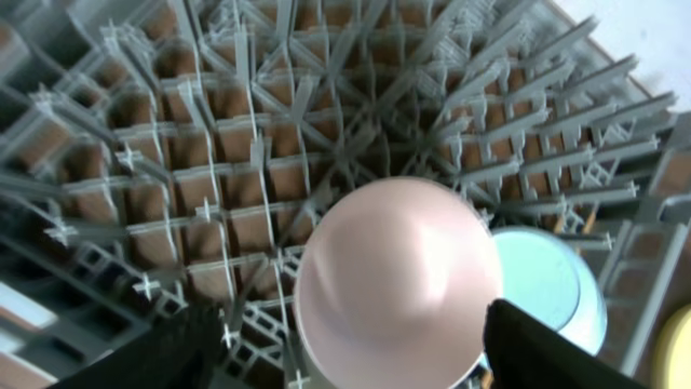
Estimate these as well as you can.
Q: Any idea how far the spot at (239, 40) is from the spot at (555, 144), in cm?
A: 33.9 cm
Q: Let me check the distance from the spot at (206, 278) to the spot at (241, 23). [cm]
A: 21.9 cm
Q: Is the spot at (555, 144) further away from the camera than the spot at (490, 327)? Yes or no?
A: yes
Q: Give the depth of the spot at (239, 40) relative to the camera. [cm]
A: 30.0 cm
